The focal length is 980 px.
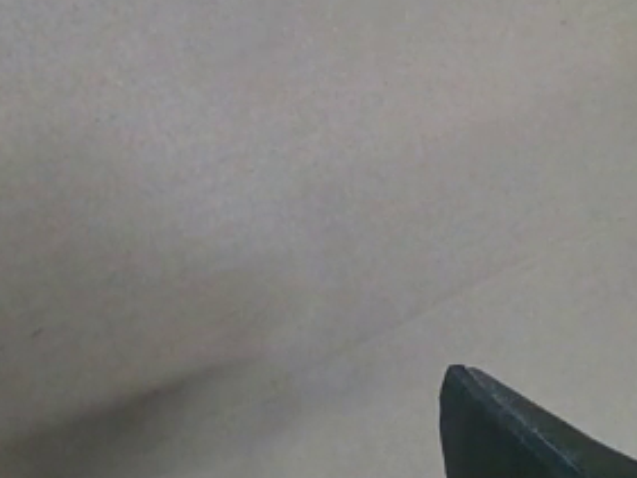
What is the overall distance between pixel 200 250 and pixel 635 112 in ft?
0.319

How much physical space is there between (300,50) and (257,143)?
0.017m

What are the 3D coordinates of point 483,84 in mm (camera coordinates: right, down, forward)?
(30, -28, 188)

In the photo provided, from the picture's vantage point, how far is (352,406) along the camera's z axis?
18.7cm

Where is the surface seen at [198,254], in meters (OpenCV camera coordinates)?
(-0.021, 0.003, 0.166)

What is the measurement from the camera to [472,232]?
0.632ft

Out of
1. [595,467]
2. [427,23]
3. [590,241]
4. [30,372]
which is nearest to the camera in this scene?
[595,467]

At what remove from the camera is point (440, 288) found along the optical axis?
0.192 metres

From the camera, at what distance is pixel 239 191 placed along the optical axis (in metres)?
0.167

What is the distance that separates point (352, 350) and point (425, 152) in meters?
0.039

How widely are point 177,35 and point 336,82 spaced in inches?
1.20

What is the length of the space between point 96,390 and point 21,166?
0.040 m

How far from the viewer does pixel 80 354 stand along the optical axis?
0.158 m

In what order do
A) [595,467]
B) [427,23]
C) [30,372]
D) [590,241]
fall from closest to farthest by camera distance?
[595,467] → [30,372] → [427,23] → [590,241]

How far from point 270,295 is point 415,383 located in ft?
0.124

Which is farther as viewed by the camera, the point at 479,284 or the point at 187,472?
the point at 479,284

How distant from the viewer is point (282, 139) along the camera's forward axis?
17.0 cm

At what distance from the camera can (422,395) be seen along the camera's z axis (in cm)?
19.4

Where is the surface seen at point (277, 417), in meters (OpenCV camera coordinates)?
(-0.008, 0.033, 0.179)

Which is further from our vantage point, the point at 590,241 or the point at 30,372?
the point at 590,241

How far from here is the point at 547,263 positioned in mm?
203

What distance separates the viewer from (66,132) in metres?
0.151
